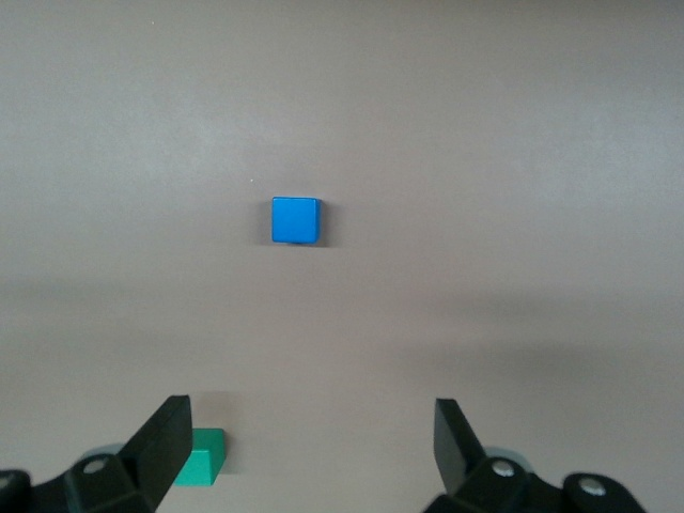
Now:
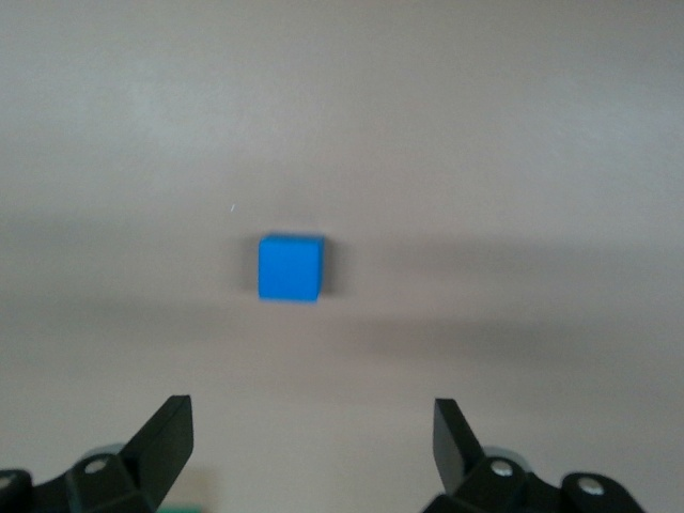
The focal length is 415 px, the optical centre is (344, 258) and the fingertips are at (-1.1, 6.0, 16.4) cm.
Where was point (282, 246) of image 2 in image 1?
[291, 199]
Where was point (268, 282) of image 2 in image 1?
[280, 226]
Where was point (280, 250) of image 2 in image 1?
[289, 202]
